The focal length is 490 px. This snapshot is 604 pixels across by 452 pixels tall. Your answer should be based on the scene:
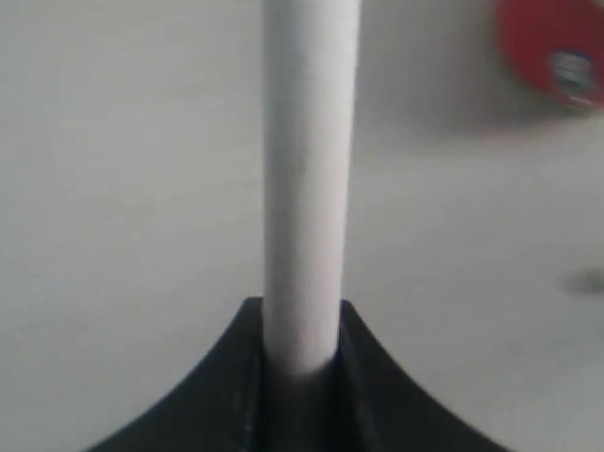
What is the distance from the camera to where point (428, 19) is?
31.6cm

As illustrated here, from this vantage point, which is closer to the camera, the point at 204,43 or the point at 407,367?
the point at 407,367

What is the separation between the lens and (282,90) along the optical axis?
2.76 inches

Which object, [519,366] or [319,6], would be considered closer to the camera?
[319,6]

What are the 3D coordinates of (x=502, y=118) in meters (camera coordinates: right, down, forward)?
(0.124, -0.066, 0.303)

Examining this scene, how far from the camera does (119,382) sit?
0.294m

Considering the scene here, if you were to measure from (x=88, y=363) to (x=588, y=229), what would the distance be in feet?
0.998

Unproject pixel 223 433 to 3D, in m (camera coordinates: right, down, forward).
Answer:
(-0.010, 0.027, 0.066)

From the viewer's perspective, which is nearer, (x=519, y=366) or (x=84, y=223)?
(x=519, y=366)

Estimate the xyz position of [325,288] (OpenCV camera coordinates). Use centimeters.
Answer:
(0.4, 1.0, 8.3)

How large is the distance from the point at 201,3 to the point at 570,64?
0.232 metres

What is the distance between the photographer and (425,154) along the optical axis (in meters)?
0.303

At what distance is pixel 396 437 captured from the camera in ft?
0.216

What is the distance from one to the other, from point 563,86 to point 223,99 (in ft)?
0.647

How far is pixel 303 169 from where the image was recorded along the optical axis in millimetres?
74

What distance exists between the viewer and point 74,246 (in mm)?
310

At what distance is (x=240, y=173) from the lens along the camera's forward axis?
0.310m

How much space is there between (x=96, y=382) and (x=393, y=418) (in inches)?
10.60

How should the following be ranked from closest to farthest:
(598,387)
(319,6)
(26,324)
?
1. (319,6)
2. (598,387)
3. (26,324)

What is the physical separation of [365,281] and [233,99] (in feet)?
0.474

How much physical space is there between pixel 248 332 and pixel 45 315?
10.07 inches

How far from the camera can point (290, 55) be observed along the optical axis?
0.223ft

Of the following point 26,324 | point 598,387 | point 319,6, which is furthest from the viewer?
point 26,324
